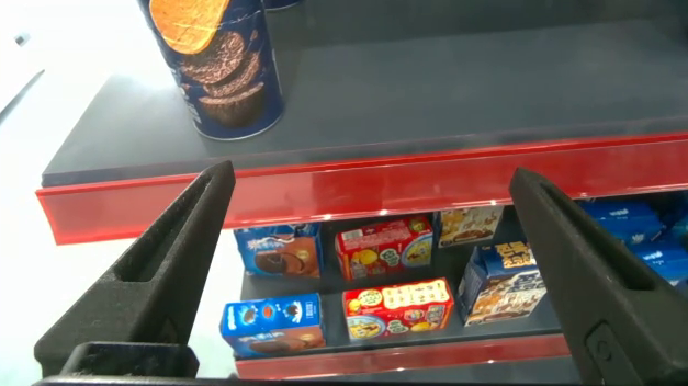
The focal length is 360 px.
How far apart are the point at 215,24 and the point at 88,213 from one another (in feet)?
0.46

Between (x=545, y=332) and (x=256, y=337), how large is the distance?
407 millimetres

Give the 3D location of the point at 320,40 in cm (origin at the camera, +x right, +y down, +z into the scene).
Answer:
(-2.0, -13.4, 31.7)

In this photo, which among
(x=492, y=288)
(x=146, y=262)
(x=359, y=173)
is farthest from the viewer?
(x=492, y=288)

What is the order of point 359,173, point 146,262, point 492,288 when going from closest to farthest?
point 146,262
point 359,173
point 492,288

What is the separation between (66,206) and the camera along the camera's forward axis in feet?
0.71

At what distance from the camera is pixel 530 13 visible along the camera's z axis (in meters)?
0.33

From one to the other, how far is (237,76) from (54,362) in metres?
0.17

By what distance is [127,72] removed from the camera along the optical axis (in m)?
0.30

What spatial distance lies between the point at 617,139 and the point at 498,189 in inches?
2.95

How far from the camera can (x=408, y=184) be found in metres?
0.22

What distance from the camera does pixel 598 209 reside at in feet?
1.67

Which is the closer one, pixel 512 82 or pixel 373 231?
pixel 512 82

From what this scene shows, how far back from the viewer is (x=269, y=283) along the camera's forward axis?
0.59 m

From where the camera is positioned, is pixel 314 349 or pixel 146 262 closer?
pixel 146 262

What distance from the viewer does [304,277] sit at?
58.9 cm

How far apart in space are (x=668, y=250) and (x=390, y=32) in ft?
1.57

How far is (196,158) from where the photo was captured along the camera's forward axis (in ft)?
0.72

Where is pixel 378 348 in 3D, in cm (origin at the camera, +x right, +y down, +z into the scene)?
(4.9, 22.5, 51.3)

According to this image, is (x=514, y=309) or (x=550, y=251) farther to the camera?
(x=514, y=309)

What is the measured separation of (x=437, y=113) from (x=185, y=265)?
0.19m

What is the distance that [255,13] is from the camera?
187 mm

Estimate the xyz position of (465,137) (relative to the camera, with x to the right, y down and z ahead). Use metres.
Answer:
(0.074, -0.034, 0.220)
